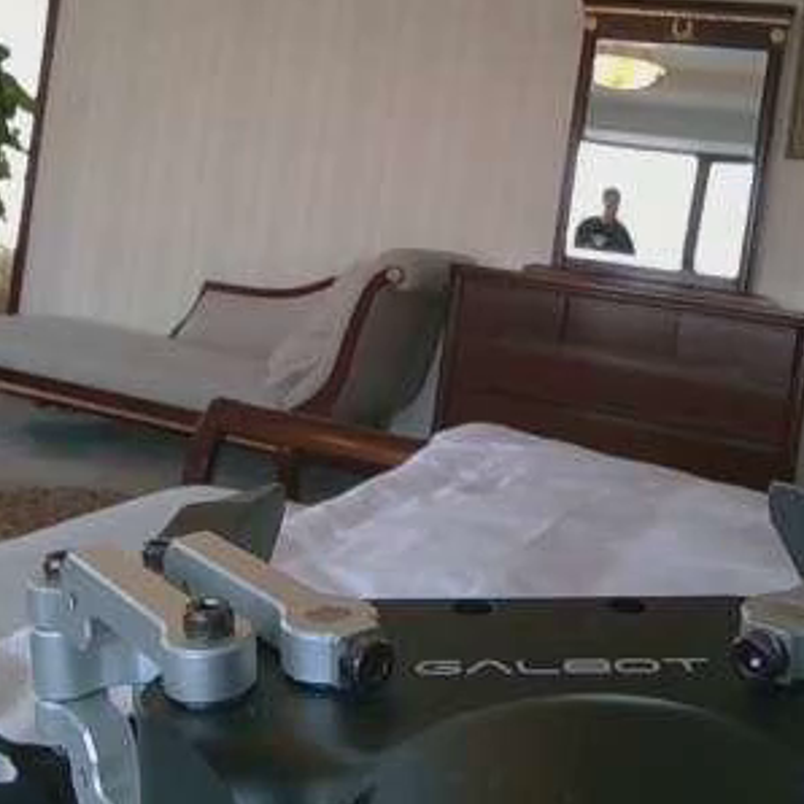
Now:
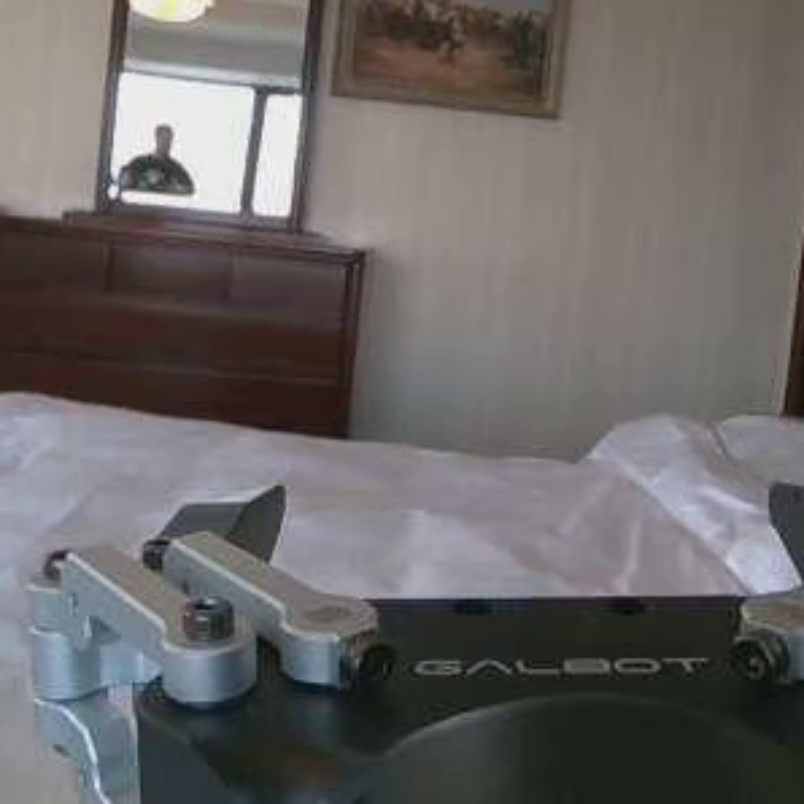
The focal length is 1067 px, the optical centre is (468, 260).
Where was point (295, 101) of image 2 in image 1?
[744, 166]
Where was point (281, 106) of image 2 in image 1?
[727, 172]
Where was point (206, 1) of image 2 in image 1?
[658, 70]
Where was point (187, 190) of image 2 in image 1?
[630, 251]
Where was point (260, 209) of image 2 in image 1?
[705, 270]
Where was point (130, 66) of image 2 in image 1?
[590, 130]
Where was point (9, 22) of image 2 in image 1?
[485, 93]
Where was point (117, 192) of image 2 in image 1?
[571, 250]
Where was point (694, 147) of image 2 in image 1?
out of view
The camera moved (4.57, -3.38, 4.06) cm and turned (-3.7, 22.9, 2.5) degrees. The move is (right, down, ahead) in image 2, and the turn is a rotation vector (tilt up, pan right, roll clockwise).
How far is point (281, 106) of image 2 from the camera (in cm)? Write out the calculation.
Same point in image 1: (727, 172)
Lens distortion: small
Corrected for the turn = (727, 172) rotated by (3.7, -22.9, -2.5) degrees = (289, 101)
Shift in x = 289 − 281 = 8 px, too small to triangulate
Depth by eye ≈ 362.1 cm
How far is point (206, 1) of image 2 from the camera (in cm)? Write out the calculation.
Same point in image 1: (658, 70)
Lens distortion: small
Corrected for the turn = (658, 70) rotated by (3.7, -22.9, -2.5) degrees = (215, -4)
Shift in x = 215 − 206 = 9 px, too small to triangulate
Depth by eye ≈ 357.3 cm
